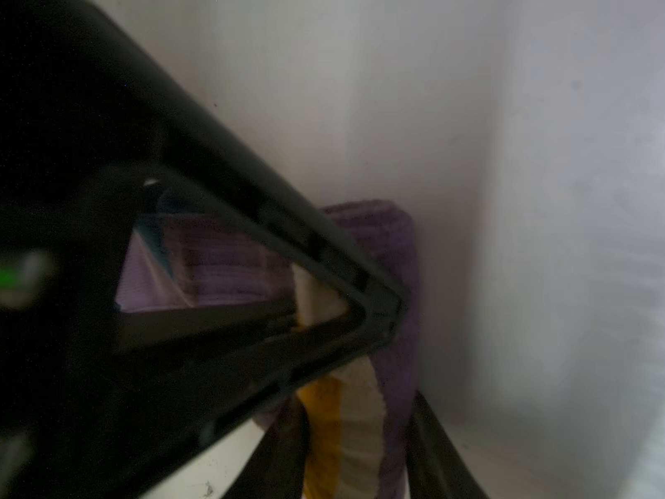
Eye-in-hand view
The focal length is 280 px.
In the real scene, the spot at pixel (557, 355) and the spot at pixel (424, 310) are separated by 3.4cm, point to point.
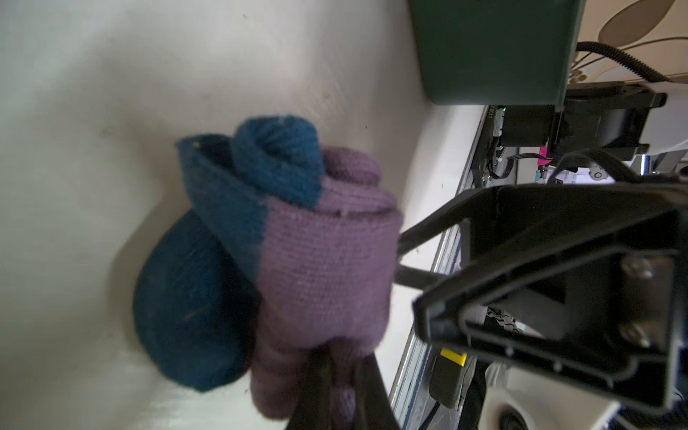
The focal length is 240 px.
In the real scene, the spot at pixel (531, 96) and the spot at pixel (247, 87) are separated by 16.4cm, point to point.
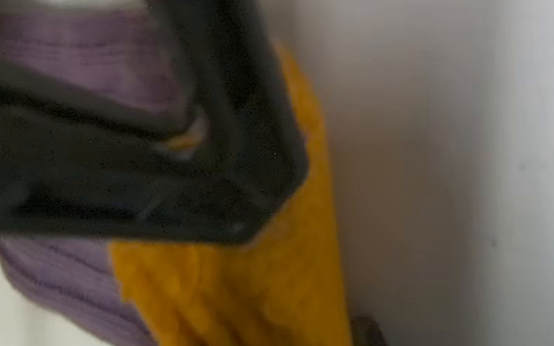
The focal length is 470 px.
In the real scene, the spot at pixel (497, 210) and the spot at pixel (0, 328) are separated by 20.1cm, point to point.
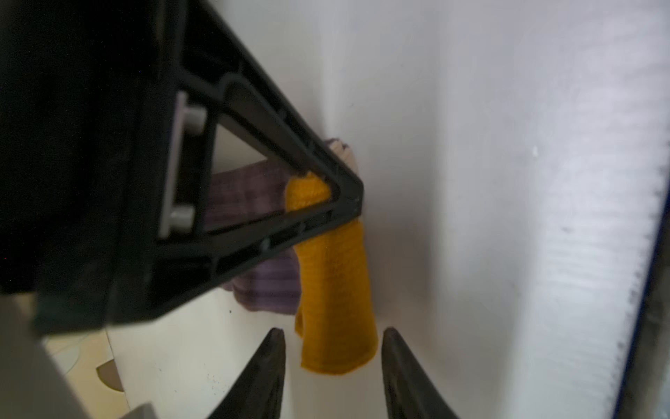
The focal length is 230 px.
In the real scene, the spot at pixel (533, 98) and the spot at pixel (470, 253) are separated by 5.3cm, point to point.
